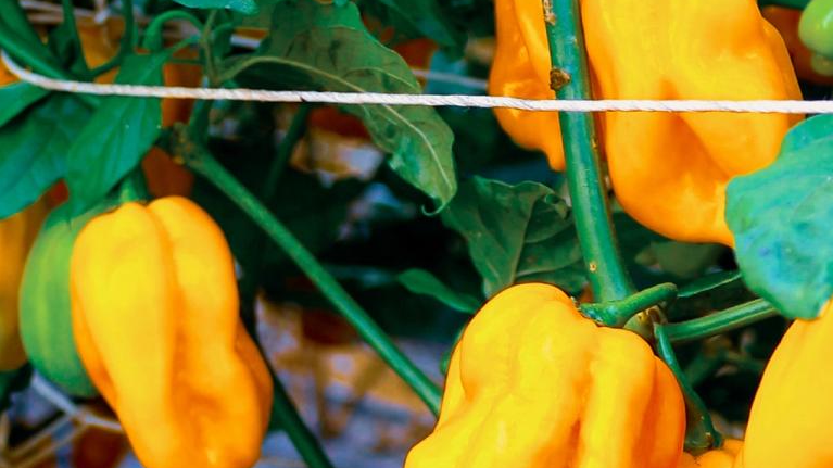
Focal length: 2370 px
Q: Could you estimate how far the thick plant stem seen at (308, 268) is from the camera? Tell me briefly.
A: It's roughly 0.427 m from the lens.
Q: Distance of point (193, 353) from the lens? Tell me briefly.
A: 0.427 m or so.
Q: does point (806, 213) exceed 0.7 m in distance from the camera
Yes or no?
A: No
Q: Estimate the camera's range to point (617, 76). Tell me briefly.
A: 0.369 m.
